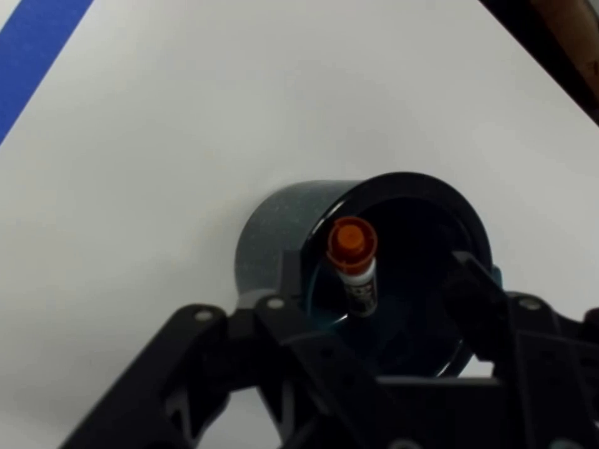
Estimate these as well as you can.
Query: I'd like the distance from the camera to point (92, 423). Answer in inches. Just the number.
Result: 3.2
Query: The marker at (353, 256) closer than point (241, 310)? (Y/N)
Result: N
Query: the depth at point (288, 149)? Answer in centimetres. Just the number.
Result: 26.3
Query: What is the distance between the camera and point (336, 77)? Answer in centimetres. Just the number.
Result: 27.0
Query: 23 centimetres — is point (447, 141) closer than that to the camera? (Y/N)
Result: N
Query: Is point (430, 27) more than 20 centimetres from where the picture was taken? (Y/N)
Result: Y
